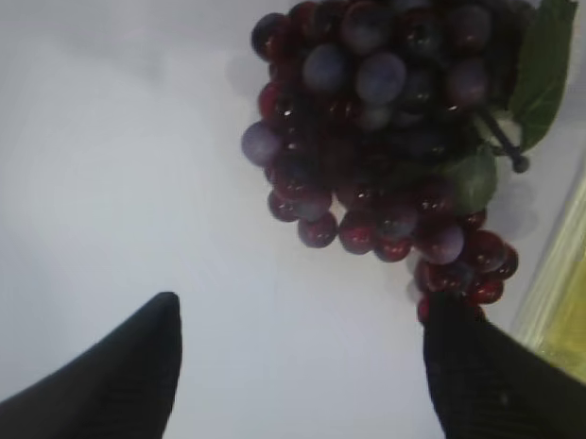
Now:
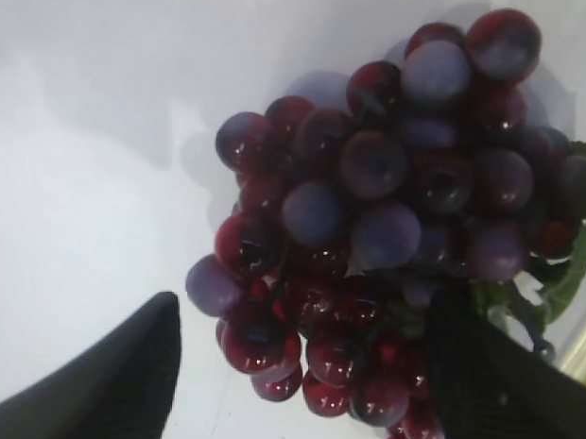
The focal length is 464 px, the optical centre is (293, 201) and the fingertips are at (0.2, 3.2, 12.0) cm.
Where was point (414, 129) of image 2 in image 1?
[398, 1]
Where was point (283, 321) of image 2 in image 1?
[314, 165]
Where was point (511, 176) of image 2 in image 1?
[472, 21]
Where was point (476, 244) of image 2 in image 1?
[451, 78]
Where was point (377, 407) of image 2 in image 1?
[392, 222]
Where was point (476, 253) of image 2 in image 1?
[451, 85]
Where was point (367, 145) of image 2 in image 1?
[361, 10]
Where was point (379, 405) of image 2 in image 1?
[393, 221]
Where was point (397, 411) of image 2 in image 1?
[408, 226]
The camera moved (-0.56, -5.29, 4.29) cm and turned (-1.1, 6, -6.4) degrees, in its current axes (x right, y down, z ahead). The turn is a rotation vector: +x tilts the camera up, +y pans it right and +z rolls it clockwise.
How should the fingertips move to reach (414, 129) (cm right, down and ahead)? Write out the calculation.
Match in image 1: (398, 1)
Lens distortion: small
Without the rotation = (398, 1) rotated by (1.1, -6, 6.4) degrees = (370, 5)
Disparity in y = 5 - 129 = -124 px
Pixels from centre = 5 - 201 = -196 px
Depth = (focal length × move down - pixels from centre × move ahead) / disparity = (464 × (-5.29) - (-196) × 4.29) / (-124) = (-2454.56 - (-840.84)) / (-124) = -1613.72 / (-124) = 13.0 cm
Right of the camera = (x - centre x) × depth / focal length = (414 - 293) × 13.0 / 464 = 3.4 cm
Down from the camera = (y - centre y) × depth / focal length = (129 - 201) × 13.0 / 464 = -2.0 cm
From the fingertips = (right, down, depth) - fingertips = (3.4, -2.0, 13.0) - (0.2, 3.2, 12.0) = (3.2, -5.2, 1.0) cm
If I closed now, would that point be between the fingertips? no
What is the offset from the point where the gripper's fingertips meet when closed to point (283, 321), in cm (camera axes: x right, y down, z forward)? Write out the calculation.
Match in image 1: (314, 165)
Lens distortion: small
Without the rotation = (314, 165) rotated by (1.1, -6, 6.4) degrees = (270, 156)
Disparity in y = 156 - 321 = -165 px
Pixels from centre = 156 - 201 = -45 px
Depth = (focal length × move down - pixels from centre × move ahead) / disparity = (464 × (-5.29) - (-45) × 4.29) / (-165) = (-2454.56 - (-193.05)) / (-165) = -2261.51 / (-165) = 13.7 cm
Right of the camera = (x - centre x) × depth / focal length = (283 - 293) × 13.7 / 464 = -0.3 cm
Down from the camera = (y - centre y) × depth / focal length = (321 - 201) × 13.7 / 464 = 3.5 cm
From the fingertips = (right, down, depth) - fingertips = (-0.3, 3.5, 13.7) - (0.2, 3.2, 12.0) = (-0.5, 0.3, 1.7) cm
If I closed now, would that point be between the fingertips? maybe
